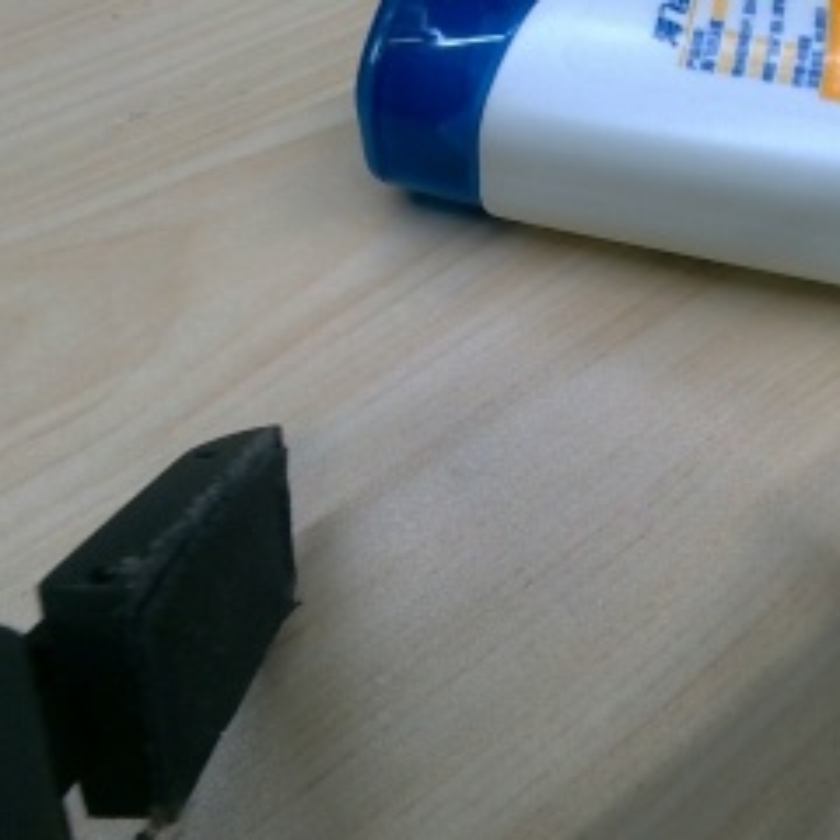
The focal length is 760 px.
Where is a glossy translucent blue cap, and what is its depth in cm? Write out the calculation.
Pixel: (439, 40)
Endpoints: (360, 64), (485, 99)
Size in the image = sqrt((485 - 360)**2 + (99 - 64)**2) = 130 px
Actual size ~ 2.1 cm
Distance = focal length * actual size / size in the image = 760 * 2.1 / 130 = 12.3 cm
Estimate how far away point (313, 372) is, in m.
0.121
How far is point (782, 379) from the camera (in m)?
0.120
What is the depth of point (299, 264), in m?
0.131
